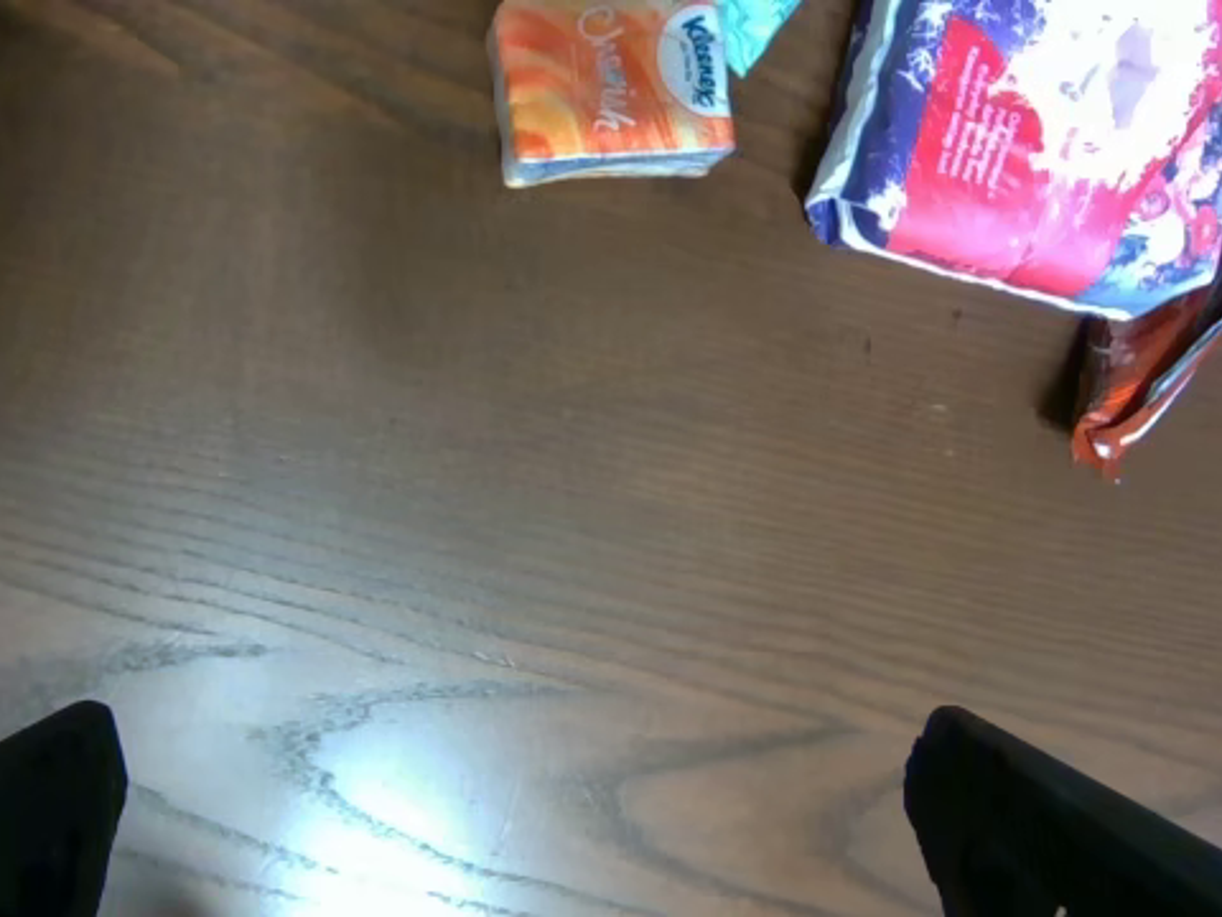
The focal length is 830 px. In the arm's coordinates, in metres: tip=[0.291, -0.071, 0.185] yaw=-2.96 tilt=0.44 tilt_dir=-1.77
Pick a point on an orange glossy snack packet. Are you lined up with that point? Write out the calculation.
Orange glossy snack packet: pixel (609, 67)
Going straight down, the gripper lands at: (410, 527)
Offset right in the image ≈ 0.058 m
Offset up in the image ≈ 0.147 m
Image right, in the arm's axes = (cos(yaw), sin(yaw)) = (cos(-2.96), sin(-2.96)) = (-0.984, -0.181)
Image up, in the arm's axes = (-sin(yaw), cos(yaw)) = (0.181, -0.984)
Move = offset right * image right + offset up * image up = 0.058 * (-0.984, -0.181) + 0.147 * (0.181, -0.984) = (-0.030, -0.155) m
New position = tip + move = (0.291, -0.071) + (-0.030, -0.155) = (0.261, -0.226) m
Distance to move = sqrt((-0.030)^2 + (-0.155)^2) = 0.158 m
Lined up (within 0.02 m)? 0.158 >= 0.02, so no
